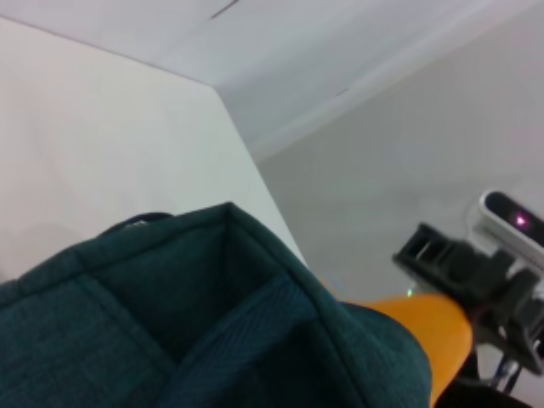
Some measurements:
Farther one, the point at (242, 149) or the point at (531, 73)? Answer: the point at (531, 73)
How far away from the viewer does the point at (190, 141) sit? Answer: ~67.8 centimeters
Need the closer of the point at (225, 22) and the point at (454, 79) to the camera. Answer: the point at (225, 22)
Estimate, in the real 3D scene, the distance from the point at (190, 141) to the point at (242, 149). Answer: ~18.5 centimeters
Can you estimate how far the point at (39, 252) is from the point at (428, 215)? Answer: ~137.8 centimeters
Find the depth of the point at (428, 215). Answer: ~157.7 centimeters
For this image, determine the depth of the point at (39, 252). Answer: ~35.8 centimeters
